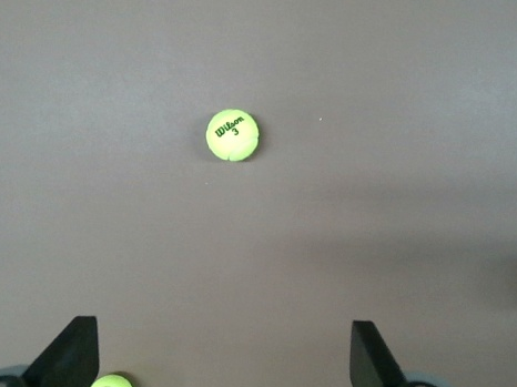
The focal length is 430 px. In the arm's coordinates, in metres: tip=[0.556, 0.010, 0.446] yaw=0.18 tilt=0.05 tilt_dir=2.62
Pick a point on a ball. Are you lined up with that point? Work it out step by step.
Ball: pixel (232, 136)
Going straight down, the gripper lands at: (258, 208)
Error right in the picture ~ -0.030 m
Error up in the picture ~ 0.099 m
Picture right, in the arm's axes = (cos(yaw), sin(yaw)) = (cos(0.18), sin(0.18)) = (0.984, 0.179)
Picture up, in the arm's axes = (-sin(yaw), cos(yaw)) = (-0.179, 0.984)
Move = error right * picture right + error up * picture up = -0.030 * (0.984, 0.179) + 0.099 * (-0.179, 0.984) = (-0.047, 0.092) m
Target = tip + move = (0.556, 0.010) + (-0.047, 0.092) = (0.509, 0.102) m
Length of the move = sqrt((-0.047)**2 + 0.092**2) = 0.103 m
Lined up (within 0.02 m)? 0.103 >= 0.02, so no
